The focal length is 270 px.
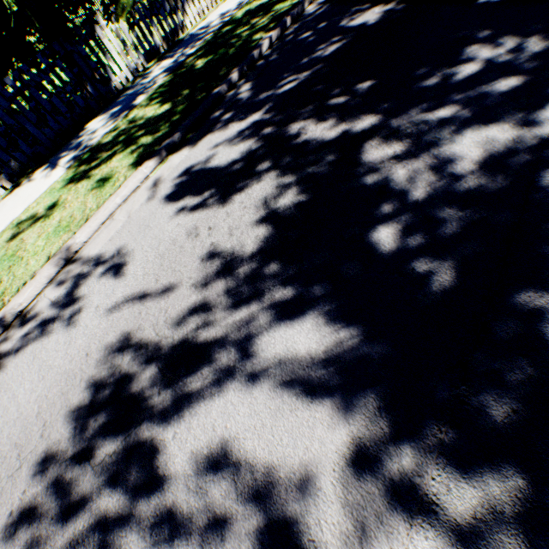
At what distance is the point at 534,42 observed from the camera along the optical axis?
2.91 m

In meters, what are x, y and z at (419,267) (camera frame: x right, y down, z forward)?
(1.10, -0.06, 2.07)

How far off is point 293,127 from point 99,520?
4.24 m

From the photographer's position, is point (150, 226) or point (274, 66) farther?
point (274, 66)

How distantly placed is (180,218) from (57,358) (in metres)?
1.97

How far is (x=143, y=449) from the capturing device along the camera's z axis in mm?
2049

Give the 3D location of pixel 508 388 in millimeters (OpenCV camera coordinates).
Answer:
(1321, 642, 1551)

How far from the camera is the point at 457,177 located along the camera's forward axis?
2369mm

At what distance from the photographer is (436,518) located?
4.54ft

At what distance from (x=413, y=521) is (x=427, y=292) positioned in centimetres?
133

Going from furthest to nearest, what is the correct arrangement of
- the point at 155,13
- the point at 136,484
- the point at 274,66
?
the point at 155,13 → the point at 274,66 → the point at 136,484

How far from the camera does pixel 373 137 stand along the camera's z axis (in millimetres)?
2971

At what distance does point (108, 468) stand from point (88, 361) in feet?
3.38

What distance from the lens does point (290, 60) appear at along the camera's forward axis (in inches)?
182

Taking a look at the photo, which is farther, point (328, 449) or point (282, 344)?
point (282, 344)

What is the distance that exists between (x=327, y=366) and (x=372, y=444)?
0.51 meters

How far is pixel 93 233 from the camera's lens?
12.5 feet

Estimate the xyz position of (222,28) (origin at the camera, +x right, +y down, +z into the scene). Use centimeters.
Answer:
(-120, -567, 634)

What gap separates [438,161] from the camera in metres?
2.52

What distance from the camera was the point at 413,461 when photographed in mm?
1521

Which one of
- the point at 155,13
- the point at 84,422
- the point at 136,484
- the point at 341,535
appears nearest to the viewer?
the point at 341,535

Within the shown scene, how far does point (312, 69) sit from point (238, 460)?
16.5 ft

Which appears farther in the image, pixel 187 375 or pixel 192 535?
pixel 187 375
